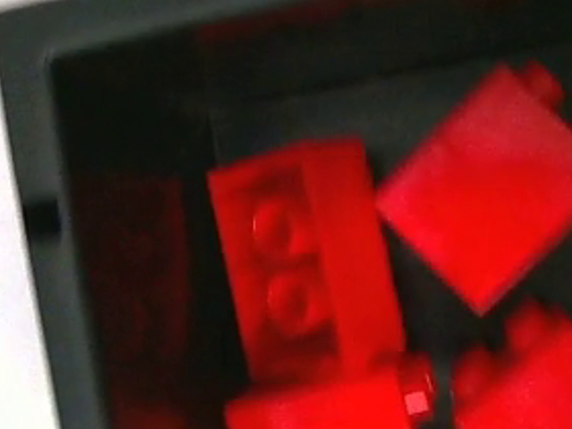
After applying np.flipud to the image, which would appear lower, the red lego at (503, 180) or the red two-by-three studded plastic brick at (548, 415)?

the red lego

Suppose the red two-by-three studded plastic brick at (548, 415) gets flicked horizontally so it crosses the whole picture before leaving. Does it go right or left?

left

